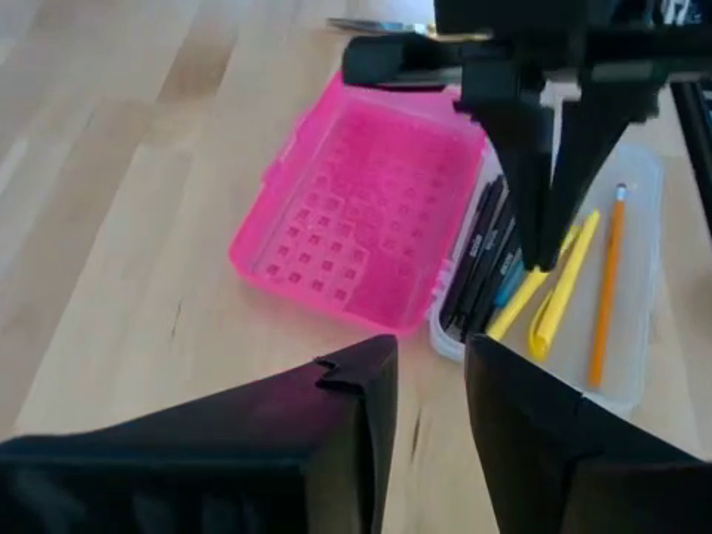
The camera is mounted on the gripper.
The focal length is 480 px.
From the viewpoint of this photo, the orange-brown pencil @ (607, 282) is 33.4 centimetres away.
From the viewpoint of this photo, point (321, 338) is 30.7 centimetres away.
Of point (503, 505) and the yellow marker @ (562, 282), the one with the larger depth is the yellow marker @ (562, 282).
